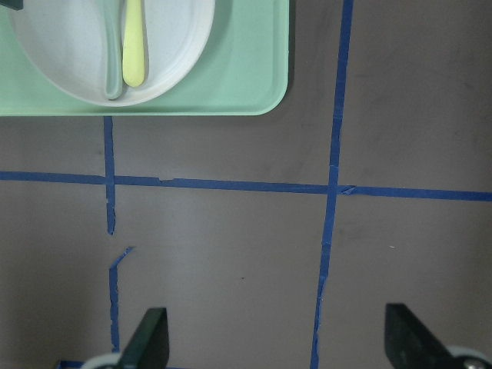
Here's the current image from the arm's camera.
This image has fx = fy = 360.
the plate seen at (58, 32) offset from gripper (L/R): 20.5 centimeters left.
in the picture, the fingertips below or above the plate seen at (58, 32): Below.
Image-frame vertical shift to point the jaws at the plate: Up.
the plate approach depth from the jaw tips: 21.8 centimeters.
